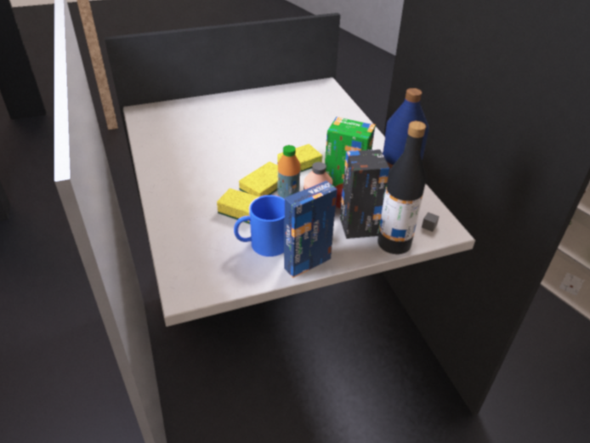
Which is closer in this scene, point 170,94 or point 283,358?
point 170,94

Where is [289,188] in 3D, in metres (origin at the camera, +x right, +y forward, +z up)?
(-0.013, 1.229, 0.078)

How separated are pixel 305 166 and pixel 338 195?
17.8 cm

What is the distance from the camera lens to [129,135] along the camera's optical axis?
1.477 metres

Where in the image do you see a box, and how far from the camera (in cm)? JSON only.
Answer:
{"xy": [363, 193], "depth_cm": 109.2}

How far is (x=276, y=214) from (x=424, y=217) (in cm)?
33.9

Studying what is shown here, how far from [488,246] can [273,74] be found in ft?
2.816

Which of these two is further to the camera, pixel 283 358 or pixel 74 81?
pixel 283 358

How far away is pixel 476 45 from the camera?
1.404 meters

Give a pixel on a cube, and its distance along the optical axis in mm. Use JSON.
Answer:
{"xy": [430, 222], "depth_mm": 1185}

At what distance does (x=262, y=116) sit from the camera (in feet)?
5.160

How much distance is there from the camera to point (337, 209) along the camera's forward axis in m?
1.251

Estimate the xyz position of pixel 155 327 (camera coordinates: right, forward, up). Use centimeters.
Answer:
(-55.4, 208.8, -42.1)

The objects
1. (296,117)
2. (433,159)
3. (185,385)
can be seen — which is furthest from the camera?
(185,385)

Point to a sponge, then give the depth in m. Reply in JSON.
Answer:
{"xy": [235, 204], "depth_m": 1.200}

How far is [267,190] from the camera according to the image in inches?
49.81

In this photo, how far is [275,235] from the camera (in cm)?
108.8

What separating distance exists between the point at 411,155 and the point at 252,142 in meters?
0.585

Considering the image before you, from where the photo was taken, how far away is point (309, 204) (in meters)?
0.977

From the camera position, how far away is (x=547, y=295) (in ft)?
7.393
